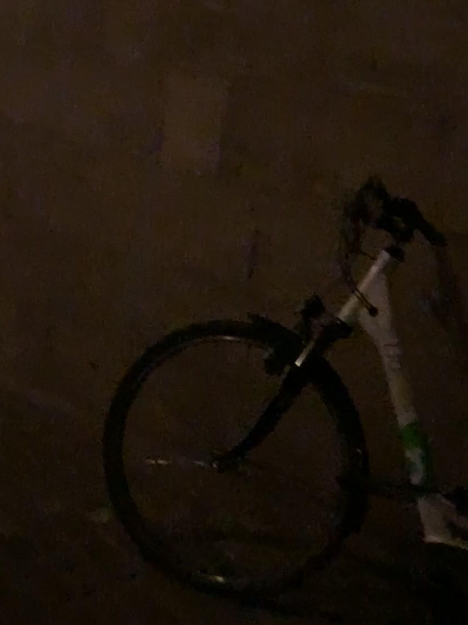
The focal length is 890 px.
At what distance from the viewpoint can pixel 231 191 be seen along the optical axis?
8.73 feet

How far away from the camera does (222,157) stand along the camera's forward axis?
2.66 metres

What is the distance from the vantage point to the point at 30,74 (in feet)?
10.2

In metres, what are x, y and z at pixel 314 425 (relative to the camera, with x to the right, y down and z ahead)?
(0.24, 0.33, 2.62)

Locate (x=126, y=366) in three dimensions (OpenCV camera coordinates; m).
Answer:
(-0.36, 0.18, 2.99)

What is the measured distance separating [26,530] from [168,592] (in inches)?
18.4

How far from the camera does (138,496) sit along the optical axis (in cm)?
271

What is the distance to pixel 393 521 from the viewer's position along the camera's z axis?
2463 millimetres

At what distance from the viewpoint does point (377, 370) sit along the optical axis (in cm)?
250

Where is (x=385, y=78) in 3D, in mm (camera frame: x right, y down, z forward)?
(391, -603, 2337)

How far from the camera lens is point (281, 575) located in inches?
91.7

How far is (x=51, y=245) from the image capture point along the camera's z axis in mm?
3131

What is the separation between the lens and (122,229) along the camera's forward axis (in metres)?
2.93

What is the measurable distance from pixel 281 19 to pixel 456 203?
0.73 m

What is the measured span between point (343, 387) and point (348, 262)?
0.34 meters

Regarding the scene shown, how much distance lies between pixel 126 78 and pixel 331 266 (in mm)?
933
